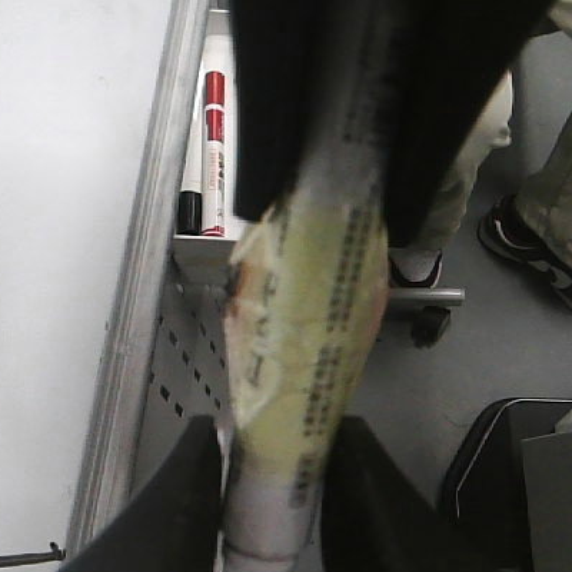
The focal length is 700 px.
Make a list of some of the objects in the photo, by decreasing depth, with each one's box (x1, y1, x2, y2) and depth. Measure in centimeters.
- black sneaker: [389, 253, 442, 289]; 115.8 cm
- red marker: [202, 72, 226, 237]; 46.8 cm

